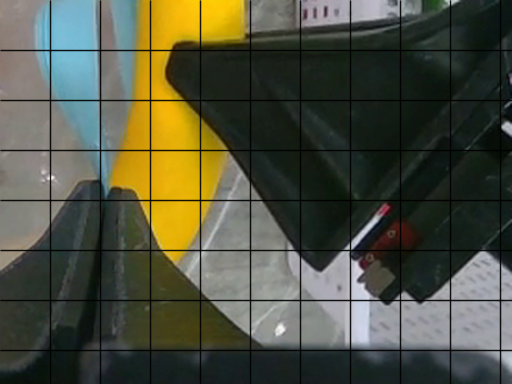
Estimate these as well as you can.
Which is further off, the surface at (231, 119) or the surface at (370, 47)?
The surface at (231, 119)
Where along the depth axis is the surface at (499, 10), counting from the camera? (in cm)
About 16.8 centimetres
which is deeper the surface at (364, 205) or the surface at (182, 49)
The surface at (182, 49)
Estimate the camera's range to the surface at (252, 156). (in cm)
About 21.9 centimetres
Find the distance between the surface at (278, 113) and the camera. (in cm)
About 21.2 centimetres
